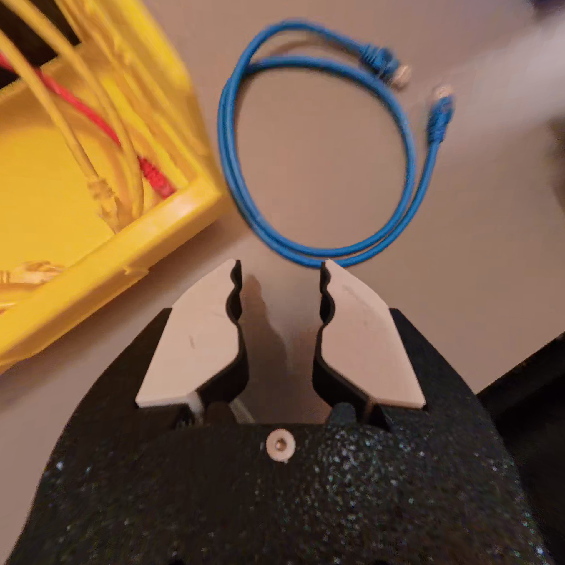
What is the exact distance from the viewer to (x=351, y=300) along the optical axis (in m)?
0.095

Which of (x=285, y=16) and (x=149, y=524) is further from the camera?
(x=285, y=16)

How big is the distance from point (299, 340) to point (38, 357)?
0.177 meters

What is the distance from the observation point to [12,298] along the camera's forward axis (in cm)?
15.2

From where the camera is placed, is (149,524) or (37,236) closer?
(149,524)

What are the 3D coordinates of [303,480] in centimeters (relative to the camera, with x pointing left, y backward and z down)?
(-0.4, -4.4, 3.7)

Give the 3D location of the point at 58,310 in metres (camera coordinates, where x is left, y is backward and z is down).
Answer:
(0.109, -0.116, 0.014)

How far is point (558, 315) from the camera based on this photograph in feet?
0.653

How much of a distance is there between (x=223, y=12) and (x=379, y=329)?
9.57 inches

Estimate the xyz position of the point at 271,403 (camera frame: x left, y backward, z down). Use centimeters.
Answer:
(0.8, -17.5, 8.9)

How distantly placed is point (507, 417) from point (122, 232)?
322 mm

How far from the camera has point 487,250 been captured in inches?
7.61

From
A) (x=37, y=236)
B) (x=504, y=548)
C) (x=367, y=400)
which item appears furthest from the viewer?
(x=37, y=236)

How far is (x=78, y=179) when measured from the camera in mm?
160

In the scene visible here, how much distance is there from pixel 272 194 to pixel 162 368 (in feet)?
0.471

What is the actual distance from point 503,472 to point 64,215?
0.236m

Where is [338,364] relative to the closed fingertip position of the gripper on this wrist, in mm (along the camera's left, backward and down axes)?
(-17, 73, 35)

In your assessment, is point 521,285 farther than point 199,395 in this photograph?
Yes

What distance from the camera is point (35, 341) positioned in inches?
4.83

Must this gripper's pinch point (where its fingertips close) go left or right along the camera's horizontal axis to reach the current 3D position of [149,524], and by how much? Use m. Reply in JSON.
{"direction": "left", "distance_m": 0.022}

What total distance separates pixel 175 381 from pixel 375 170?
194 mm

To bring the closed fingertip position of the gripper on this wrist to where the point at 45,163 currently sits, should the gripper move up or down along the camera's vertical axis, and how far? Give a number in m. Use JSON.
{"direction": "up", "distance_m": 0.069}

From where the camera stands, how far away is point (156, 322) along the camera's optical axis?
0.277 feet

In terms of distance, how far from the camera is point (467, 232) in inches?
7.55

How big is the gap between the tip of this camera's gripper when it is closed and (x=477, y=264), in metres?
0.166

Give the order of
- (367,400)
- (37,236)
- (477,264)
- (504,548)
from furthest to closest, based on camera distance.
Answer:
1. (477,264)
2. (37,236)
3. (367,400)
4. (504,548)

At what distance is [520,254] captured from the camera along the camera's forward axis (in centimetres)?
19.6
